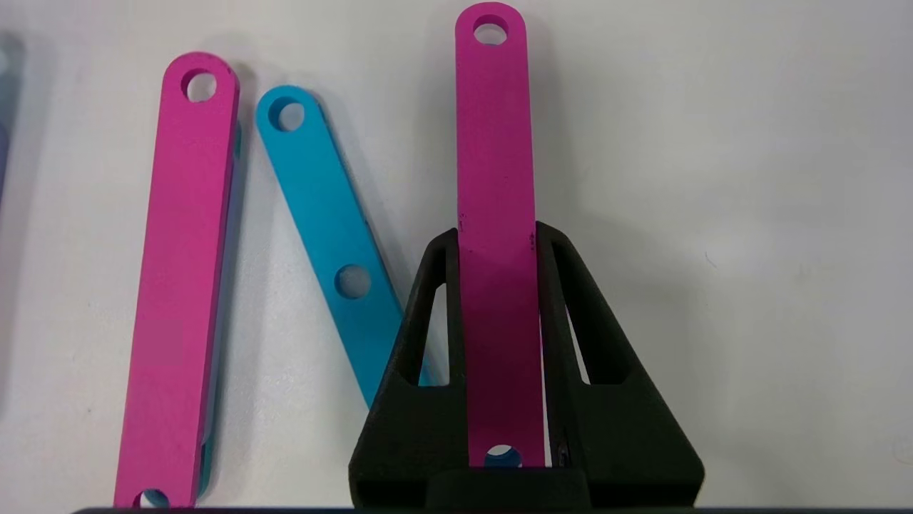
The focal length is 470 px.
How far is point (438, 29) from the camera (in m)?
0.14
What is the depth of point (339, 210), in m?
0.13
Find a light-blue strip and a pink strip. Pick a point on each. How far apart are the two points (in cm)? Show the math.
Light-blue strip: pixel (324, 236), depth ≈ 13.0 cm
Pink strip: pixel (496, 178), depth ≈ 12.4 cm
Offset across the image ≈ 5.0 cm
Depth offset = 13.0 − 12.4 = 0.6 cm
Straight-line distance = √(offset across the image² + depth offset²) = √(5.0² + 0.6²) = 5.0 cm
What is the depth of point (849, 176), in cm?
14.0
